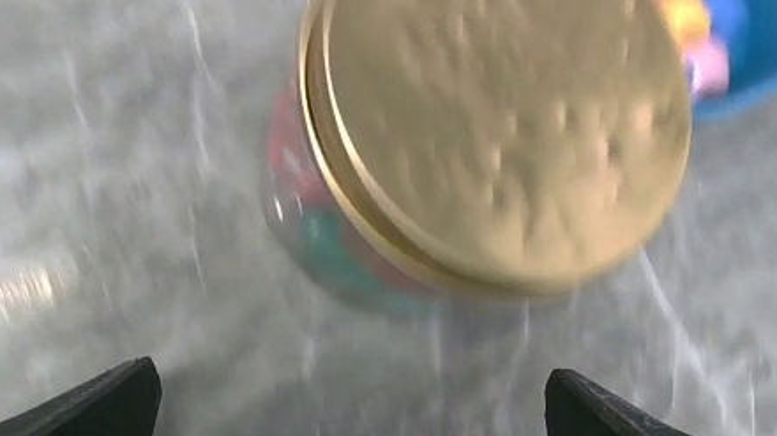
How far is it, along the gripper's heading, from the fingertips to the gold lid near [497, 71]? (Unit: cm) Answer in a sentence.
The gripper's remaining advance to be level with the gold lid near [497, 71] is 3.8 cm.
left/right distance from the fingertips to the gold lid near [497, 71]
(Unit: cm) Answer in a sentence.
The sideways correction needed to align the end effector with the gold lid near [497, 71] is 2.9 cm right.
